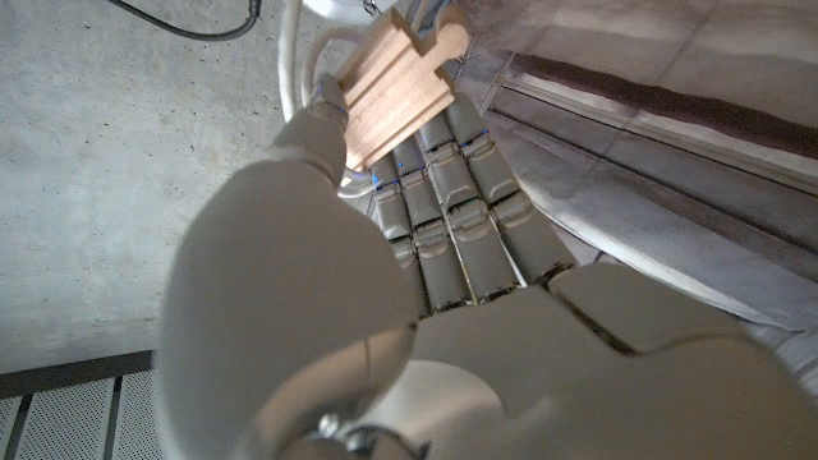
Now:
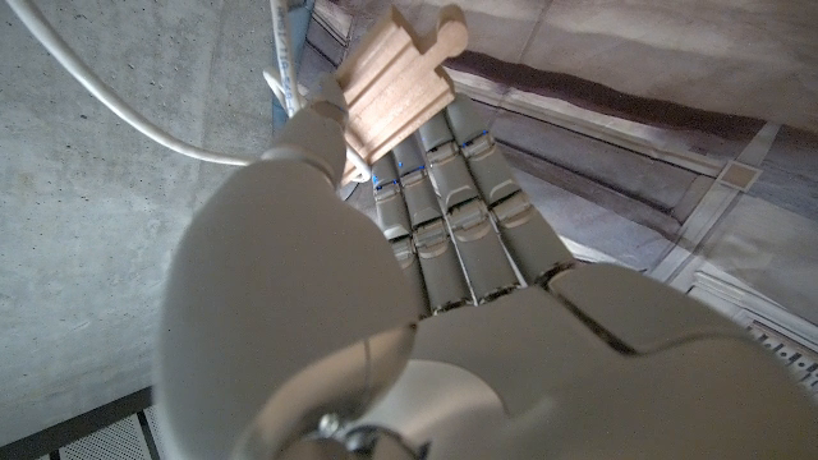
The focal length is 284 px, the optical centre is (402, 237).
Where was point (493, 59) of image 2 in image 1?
[623, 80]
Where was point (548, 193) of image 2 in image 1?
[673, 225]
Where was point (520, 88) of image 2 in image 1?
[652, 112]
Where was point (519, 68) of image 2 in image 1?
[654, 91]
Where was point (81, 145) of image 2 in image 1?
[250, 134]
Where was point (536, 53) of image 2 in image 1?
[678, 75]
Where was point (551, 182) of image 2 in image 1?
[679, 213]
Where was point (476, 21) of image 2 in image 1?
[606, 41]
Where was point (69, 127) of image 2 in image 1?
[246, 120]
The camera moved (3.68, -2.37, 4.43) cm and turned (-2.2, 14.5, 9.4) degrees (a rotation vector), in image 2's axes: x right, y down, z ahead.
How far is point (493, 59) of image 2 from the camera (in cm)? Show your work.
Same point in image 1: (623, 80)
Lens distortion: small, but non-square pixels can throw off triangulation
Estimated depth: about 49.5 cm
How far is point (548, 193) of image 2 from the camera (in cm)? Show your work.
Same point in image 1: (673, 225)
Lens distortion: small
Corrected for the turn = (673, 225) rotated by (2.2, -14.5, -9.4) degrees = (556, 185)
Shift in x = 556 - 548 = 8 px, too small to triangulate
Estimated depth: about 42.9 cm
